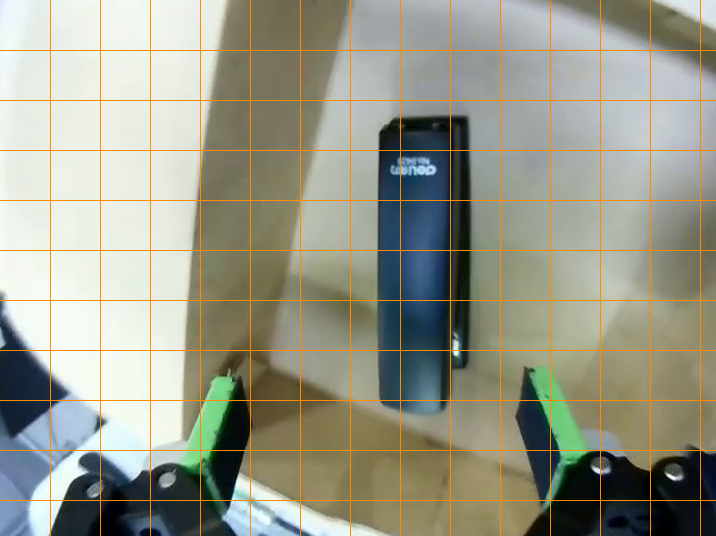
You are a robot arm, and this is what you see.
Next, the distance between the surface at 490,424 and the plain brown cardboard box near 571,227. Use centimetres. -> 11.5 cm
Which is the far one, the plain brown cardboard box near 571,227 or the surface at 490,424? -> The surface at 490,424
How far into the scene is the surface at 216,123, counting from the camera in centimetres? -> 14.4 cm
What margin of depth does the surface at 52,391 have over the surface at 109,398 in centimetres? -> 148.1 cm
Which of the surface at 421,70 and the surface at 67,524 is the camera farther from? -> The surface at 421,70
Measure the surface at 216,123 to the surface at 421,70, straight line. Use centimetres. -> 9.2 cm
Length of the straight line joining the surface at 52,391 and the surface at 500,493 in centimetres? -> 200.9 cm
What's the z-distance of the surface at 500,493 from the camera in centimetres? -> 23.9 cm
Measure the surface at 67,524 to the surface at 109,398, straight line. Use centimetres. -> 14.7 cm
